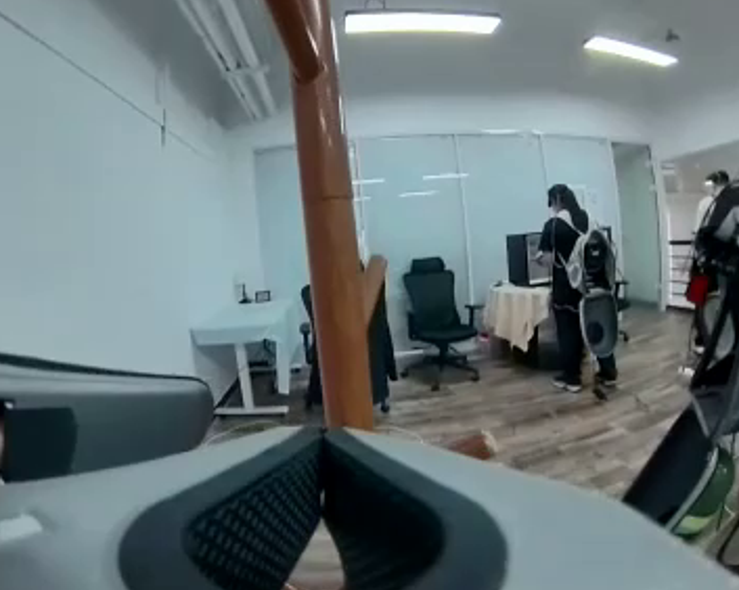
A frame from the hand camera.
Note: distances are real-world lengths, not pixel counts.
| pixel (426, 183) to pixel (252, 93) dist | 1.8 m |
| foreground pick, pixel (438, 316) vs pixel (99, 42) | Pixel (99, 42) |
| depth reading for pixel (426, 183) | 3.0 m |
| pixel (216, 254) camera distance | 2.3 m |
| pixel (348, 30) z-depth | 1.7 m |
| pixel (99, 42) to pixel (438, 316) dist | 3.0 m |
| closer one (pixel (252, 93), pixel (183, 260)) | Pixel (183, 260) |
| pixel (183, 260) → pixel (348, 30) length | 1.9 m |
